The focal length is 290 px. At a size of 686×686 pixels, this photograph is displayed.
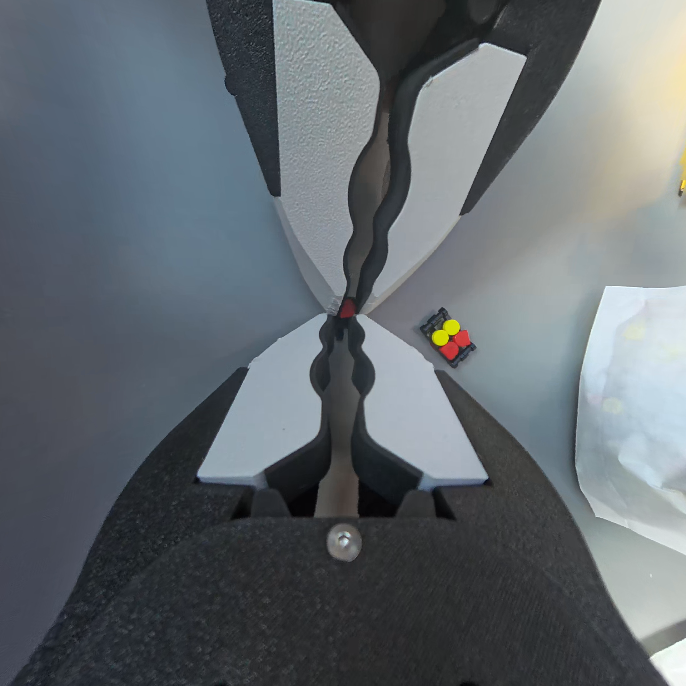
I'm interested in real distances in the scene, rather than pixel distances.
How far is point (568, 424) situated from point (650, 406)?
0.040 meters

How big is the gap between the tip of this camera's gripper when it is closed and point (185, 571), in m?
0.111

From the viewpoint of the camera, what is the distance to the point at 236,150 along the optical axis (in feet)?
0.450

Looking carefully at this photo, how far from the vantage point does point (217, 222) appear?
0.137 m

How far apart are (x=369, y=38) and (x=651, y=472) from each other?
0.199 m

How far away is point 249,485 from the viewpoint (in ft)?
0.203

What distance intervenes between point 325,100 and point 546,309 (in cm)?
15.7

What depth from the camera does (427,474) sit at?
0.210ft

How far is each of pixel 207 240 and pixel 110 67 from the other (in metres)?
0.084

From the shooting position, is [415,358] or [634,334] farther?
[634,334]

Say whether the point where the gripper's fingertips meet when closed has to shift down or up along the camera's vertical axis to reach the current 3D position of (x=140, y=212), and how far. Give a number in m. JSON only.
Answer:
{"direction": "up", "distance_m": 0.050}

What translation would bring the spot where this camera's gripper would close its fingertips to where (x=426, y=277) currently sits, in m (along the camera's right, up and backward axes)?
(0.045, 0.025, -0.010)

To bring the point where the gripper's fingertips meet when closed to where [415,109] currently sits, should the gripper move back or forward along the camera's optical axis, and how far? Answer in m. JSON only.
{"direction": "back", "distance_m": 0.064}

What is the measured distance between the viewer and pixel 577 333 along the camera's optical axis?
0.168m

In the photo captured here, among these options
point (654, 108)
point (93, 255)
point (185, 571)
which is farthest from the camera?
point (654, 108)

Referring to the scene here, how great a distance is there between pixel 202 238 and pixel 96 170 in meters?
0.052

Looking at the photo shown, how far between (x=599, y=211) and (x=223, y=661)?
0.240 m

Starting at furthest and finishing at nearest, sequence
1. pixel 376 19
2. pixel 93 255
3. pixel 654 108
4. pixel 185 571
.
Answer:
pixel 654 108
pixel 93 255
pixel 376 19
pixel 185 571

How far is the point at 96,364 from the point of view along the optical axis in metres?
0.131

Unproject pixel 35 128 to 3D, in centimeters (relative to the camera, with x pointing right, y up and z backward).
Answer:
(-13.3, 9.3, -12.4)

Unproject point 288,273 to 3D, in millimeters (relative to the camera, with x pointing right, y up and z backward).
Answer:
(-27, 34, -143)

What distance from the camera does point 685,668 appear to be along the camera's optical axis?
0.174 meters

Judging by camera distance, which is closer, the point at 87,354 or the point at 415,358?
the point at 415,358

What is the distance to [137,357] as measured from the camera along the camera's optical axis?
13.4cm

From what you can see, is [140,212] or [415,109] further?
[140,212]

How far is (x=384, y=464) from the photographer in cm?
6.8

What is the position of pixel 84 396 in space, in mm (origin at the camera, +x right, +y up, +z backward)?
(-118, -24, -131)
